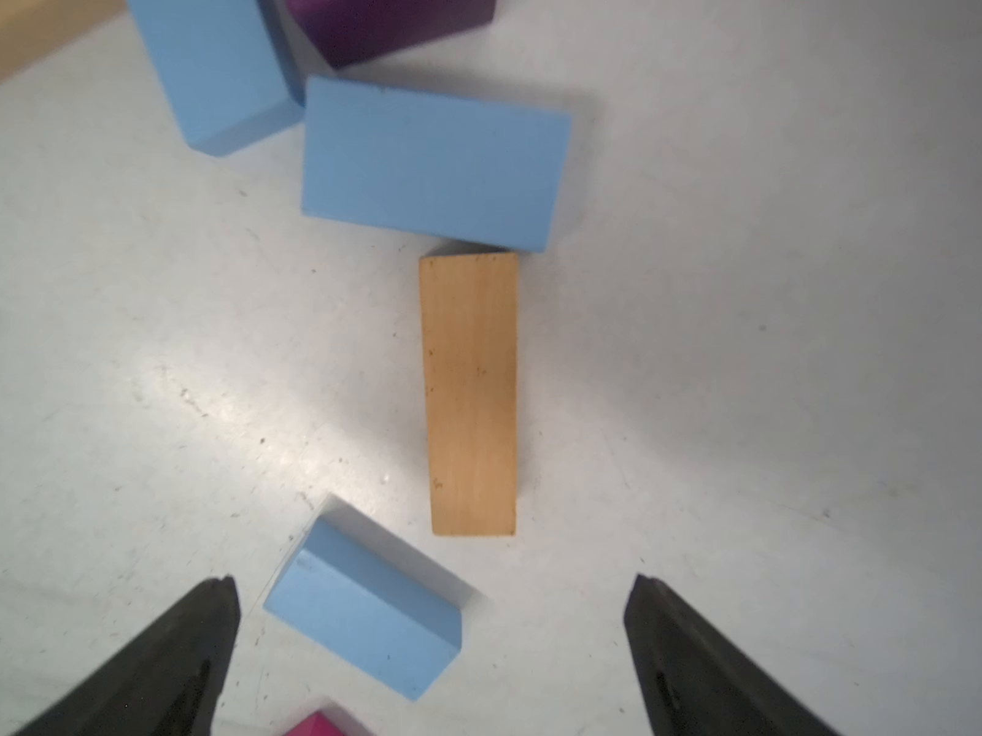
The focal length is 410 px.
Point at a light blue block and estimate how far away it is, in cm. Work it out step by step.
Position in the image: (419, 162)
Edges: (305, 145), (559, 183)
Apparent size = sqrt((559 - 305)^2 + (183 - 145)^2) = 257 px
Physical size: about 5.8 cm
Distance = focal length * physical size / apparent size = 410 * 5.8 / 257 = 9.3 cm
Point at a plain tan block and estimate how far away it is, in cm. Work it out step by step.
Position in the image: (468, 284)
Edges: (468, 255), (468, 535)
Apparent size = 535 - 255 = 280 px
Physical size: about 7.2 cm
Distance = focal length * physical size / apparent size = 410 * 7.2 / 280 = 10.5 cm
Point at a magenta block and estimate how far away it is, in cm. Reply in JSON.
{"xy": [354, 32], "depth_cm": 9.0}
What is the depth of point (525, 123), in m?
0.089
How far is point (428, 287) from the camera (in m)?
0.101
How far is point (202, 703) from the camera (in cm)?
8.5
